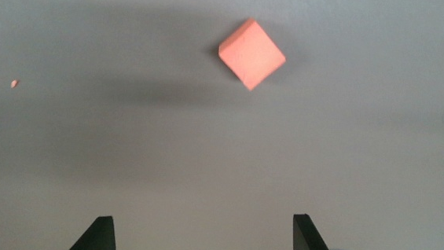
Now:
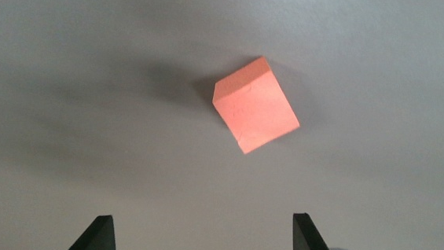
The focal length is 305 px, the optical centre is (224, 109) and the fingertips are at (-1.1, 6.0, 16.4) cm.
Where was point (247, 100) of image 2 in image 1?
[243, 48]
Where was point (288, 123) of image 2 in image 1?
[277, 60]
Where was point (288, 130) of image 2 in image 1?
[278, 64]
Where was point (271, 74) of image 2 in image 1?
[257, 24]
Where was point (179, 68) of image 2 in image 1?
[189, 39]
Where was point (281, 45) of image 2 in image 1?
[263, 6]
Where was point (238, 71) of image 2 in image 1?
[234, 32]
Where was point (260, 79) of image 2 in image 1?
[250, 31]
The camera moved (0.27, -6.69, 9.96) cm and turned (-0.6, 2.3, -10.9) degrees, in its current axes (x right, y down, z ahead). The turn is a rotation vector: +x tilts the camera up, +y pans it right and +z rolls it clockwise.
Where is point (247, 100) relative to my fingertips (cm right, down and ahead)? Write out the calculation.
Match in image 1: (243, 48)
Lens distortion: small
Without the rotation = (243, 48) rotated by (0.6, -2.3, 10.9) degrees = (242, 48)
Disparity in y = 48 − 100 = -52 px
Pixels from centre = 48 − 109 = -61 px
Depth = (focal length × move down − pixels from centre × move ahead) / disparity = (305 × (-6.69) − (-61) × 9.96) / (-52) = (-2040.45 − (-607.56)) / (-52) = -1432.89 / (-52) = 27.6 cm
Right of the camera = (x − centre x) × depth / focal length = (247 − 224) × 27.6 / 305 = 2.1 cm
Down from the camera = (y − centre y) × depth / focal length = (100 − 109) × 27.6 / 305 = -0.8 cm
From the fingertips = (right, down, depth) − fingertips = (2.1, -0.8, 27.6) − (-1.1, 6.0, 16.4) = (3.2, -6.8, 11.2) cm
Between the fingers? no
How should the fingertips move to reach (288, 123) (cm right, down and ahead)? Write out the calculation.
Match in image 1: (277, 60)
Lens distortion: small
Without the rotation = (277, 60) rotated by (0.6, -2.3, 10.9) degrees = (273, 67)
Disparity in y = 67 − 123 = -56 px
Pixels from centre = 67 − 109 = -42 px
Depth = (focal length × move down − pixels from centre × move ahead) / disparity = (305 × (-6.69) − (-42) × 9.96) / (-56) = (-2040.45 − (-418.32)) / (-56) = -1622.13 / (-56) = 29.0 cm
Right of the camera = (x − centre x) × depth / focal length = (288 − 224) × 29.0 / 305 = 6.1 cm
Down from the camera = (y − centre y) × depth / focal length = (123 − 109) × 29.0 / 305 = 1.3 cm
From the fingertips = (right, down, depth) − fingertips = (6.1, 1.3, 29.0) − (-1.1, 6.0, 16.4) = (7.2, -4.7, 12.6) cm
Between the fingers? no
